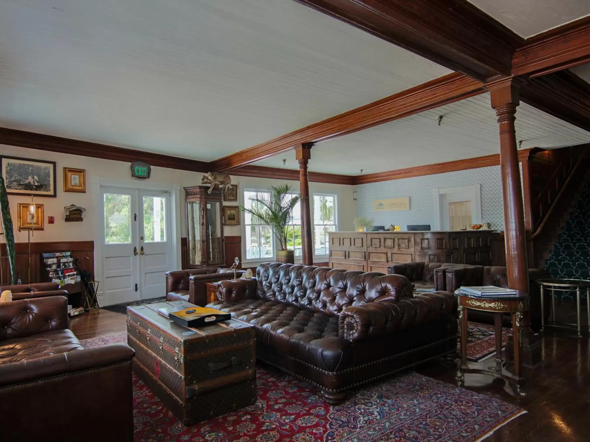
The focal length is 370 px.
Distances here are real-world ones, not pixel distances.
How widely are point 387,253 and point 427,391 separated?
484 cm

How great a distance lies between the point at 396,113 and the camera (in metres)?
4.51

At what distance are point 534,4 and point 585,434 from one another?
2.91 m

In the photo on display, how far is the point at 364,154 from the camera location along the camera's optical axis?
7874mm

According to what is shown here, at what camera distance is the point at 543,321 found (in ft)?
15.5

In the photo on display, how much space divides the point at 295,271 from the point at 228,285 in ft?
2.72

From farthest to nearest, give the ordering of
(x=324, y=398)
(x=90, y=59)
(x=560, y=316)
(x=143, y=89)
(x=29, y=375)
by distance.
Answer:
(x=560, y=316)
(x=143, y=89)
(x=90, y=59)
(x=324, y=398)
(x=29, y=375)

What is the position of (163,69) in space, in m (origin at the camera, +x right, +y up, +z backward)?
(-1.28, 1.48, -3.55)

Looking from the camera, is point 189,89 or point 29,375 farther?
point 189,89

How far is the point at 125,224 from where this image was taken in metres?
6.87

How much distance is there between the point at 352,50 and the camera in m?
3.31

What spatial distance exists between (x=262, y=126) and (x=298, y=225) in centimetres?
466

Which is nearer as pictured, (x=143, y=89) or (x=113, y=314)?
(x=143, y=89)

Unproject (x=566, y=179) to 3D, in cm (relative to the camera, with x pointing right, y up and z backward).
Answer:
(599, 93, -840)

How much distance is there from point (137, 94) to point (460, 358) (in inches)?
173

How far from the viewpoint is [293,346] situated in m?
2.92

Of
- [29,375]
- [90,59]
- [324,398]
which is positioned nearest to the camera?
[29,375]

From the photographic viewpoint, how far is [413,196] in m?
9.84

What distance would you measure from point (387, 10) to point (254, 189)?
6852 mm

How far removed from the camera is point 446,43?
284 centimetres

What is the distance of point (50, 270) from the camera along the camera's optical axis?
18.3 ft

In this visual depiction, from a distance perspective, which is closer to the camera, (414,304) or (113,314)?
(414,304)

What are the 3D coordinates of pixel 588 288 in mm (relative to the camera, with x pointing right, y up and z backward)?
(3402, -782, -4418)
